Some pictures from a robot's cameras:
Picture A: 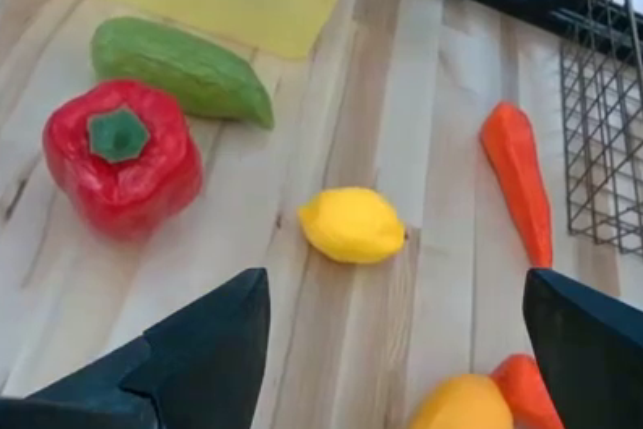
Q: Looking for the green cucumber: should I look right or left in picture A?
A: left
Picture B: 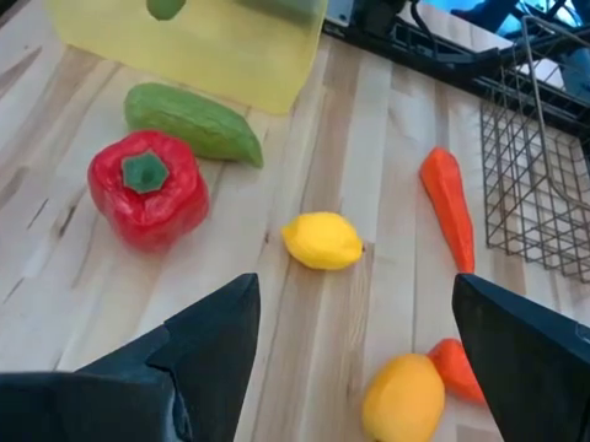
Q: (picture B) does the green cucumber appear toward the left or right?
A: left
